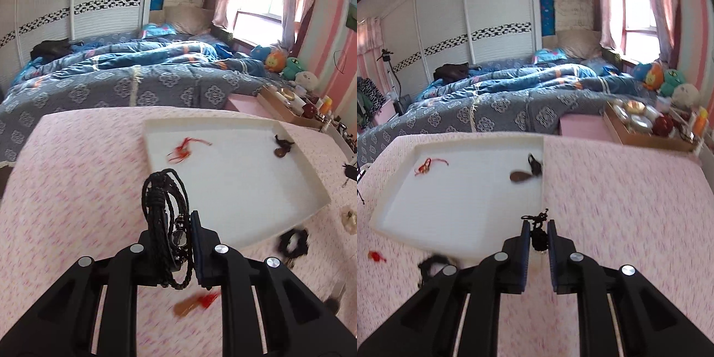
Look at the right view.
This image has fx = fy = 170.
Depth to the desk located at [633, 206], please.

Approximately 24.3 centimetres

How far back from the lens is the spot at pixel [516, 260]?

Approximately 7.3 centimetres

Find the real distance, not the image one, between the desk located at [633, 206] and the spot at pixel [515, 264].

Approximately 24.3 centimetres

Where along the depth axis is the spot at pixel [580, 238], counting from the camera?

Approximately 21.8 centimetres

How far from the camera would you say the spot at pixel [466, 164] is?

Approximately 33.0 centimetres

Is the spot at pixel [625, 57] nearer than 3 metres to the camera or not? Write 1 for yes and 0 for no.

1

